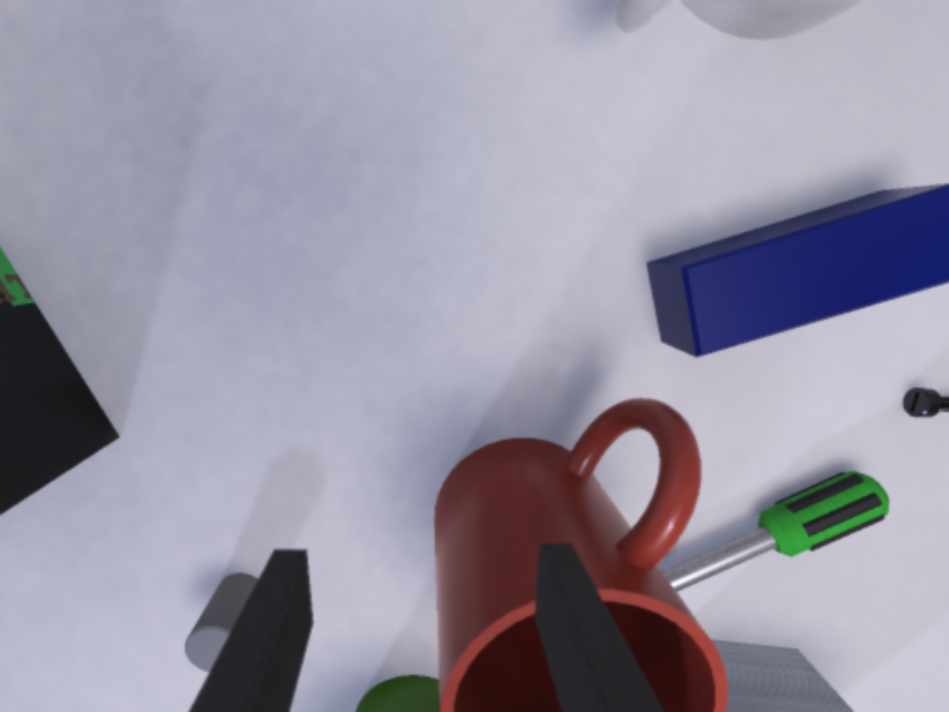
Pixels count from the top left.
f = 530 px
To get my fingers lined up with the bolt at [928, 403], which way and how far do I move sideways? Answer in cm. 18.8 cm right.
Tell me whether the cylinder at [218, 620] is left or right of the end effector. Left.
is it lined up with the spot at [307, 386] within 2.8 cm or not Nope.
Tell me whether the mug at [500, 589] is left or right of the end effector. Right.
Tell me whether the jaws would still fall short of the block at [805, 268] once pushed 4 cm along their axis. Yep.
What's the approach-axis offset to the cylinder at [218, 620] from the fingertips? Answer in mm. 72 mm.
